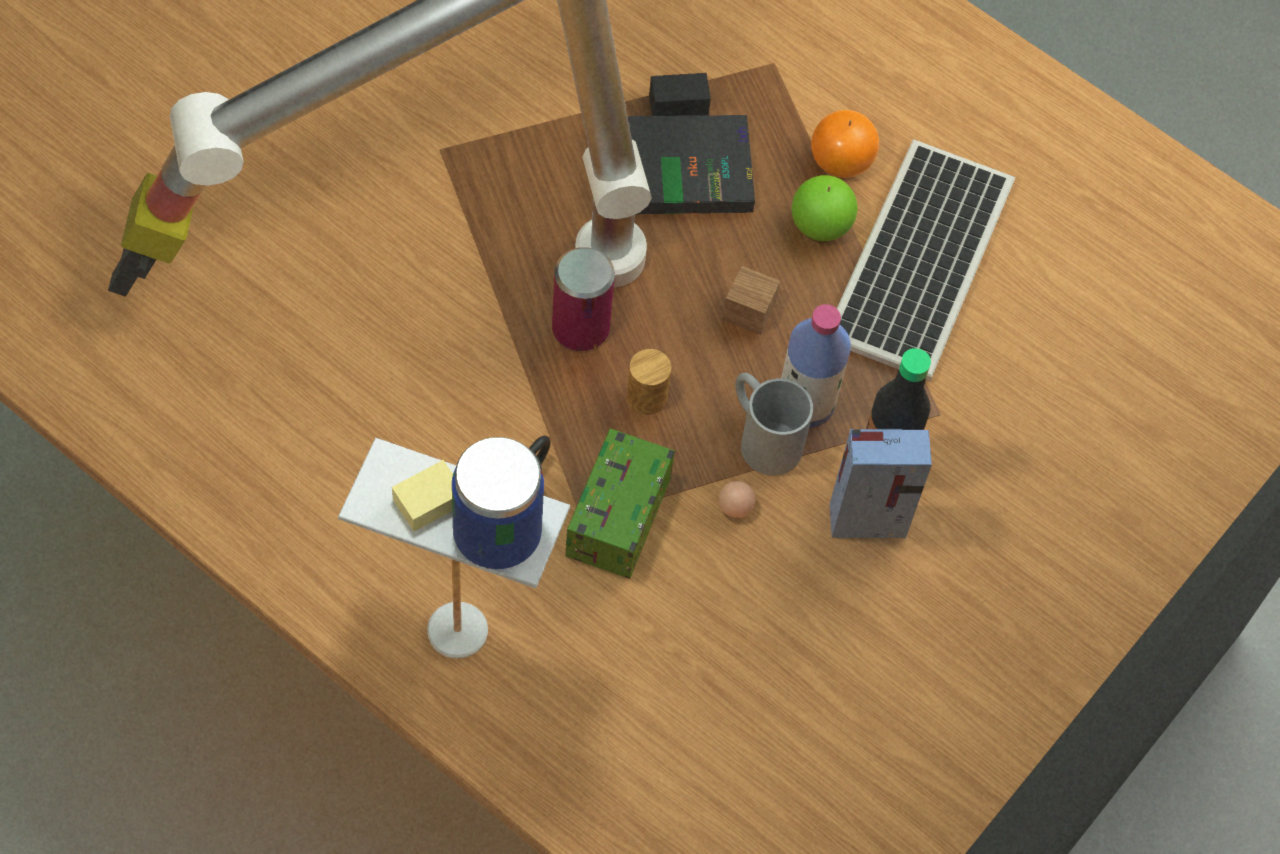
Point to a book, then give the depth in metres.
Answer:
[695, 163], 2.800 metres

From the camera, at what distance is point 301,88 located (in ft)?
7.52

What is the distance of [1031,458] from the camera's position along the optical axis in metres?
2.67

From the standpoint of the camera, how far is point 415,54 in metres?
2.29

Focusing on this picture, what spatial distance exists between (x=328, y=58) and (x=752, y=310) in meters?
0.62

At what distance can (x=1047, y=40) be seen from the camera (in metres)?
4.11

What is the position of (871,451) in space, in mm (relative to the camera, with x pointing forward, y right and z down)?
(2459, 239, 25)

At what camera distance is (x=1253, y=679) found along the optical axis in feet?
11.66

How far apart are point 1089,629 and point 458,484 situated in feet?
2.58

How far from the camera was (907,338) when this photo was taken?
8.888ft

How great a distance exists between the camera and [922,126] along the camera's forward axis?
9.435ft

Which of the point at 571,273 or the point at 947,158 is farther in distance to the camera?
the point at 947,158

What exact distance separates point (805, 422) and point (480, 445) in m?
0.50

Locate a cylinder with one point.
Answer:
(648, 381)

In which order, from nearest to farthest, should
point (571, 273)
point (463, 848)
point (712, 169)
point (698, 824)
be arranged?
point (698, 824) → point (571, 273) → point (712, 169) → point (463, 848)

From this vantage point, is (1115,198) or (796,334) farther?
(1115,198)

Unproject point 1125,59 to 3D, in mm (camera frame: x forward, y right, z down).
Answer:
(4100, 834, -631)

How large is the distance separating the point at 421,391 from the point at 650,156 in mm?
403

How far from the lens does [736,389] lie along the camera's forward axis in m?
2.63
